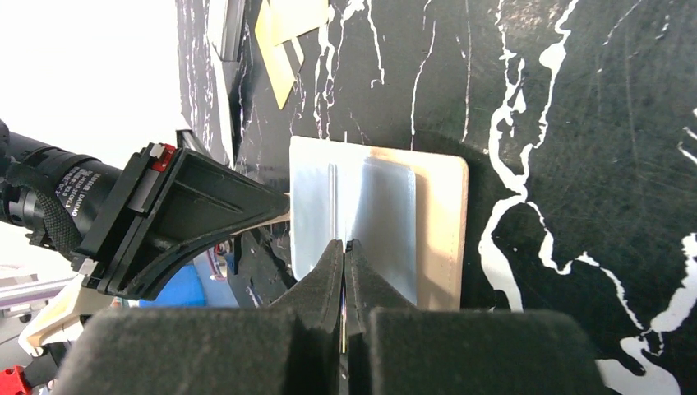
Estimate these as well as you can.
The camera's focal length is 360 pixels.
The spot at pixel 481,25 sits 0.120 meters from the camera.
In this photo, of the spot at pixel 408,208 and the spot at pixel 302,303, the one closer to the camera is the spot at pixel 302,303.
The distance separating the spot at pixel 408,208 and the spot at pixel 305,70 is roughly 0.131 meters.
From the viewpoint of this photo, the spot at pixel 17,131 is 0.595 meters away.
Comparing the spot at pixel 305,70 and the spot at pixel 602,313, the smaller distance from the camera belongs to the spot at pixel 602,313.
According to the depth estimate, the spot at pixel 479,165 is 0.128 meters from the camera.
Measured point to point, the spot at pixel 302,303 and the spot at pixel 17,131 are 0.764 meters apart.
